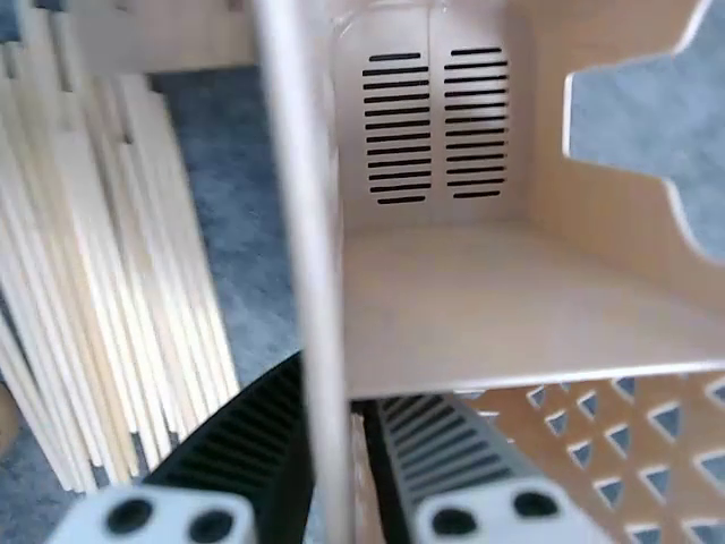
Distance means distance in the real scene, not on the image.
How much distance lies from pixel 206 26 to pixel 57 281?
0.122m

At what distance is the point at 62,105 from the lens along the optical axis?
19.5cm

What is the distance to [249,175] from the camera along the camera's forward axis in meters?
0.204

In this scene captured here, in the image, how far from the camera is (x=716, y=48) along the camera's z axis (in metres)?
0.186

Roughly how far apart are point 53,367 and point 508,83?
235 mm

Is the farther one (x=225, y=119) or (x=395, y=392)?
(x=225, y=119)

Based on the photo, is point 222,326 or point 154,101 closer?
point 154,101

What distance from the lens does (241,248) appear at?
8.42 inches

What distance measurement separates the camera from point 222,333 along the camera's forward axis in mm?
226

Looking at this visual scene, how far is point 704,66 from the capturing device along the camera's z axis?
18.8 centimetres

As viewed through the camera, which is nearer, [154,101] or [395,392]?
[395,392]

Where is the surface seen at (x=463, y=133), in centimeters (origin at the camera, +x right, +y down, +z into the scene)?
(4.4, -6.0, 22.5)

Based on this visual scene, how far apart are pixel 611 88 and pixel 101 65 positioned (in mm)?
191

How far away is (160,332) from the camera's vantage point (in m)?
0.225

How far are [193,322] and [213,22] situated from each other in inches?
4.74

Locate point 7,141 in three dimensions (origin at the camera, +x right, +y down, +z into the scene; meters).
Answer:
(-0.138, -0.050, 0.199)

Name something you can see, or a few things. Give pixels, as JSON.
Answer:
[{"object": "single chopstick", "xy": [297, 204]}]

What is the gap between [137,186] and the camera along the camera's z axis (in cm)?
20.5
